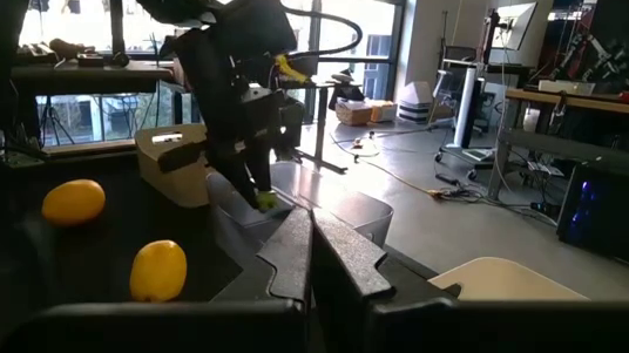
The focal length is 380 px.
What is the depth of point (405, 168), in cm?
340.5
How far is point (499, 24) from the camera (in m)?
3.23
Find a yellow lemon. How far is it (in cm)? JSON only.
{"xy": [159, 267], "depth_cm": 35.0}
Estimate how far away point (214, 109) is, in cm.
41.7
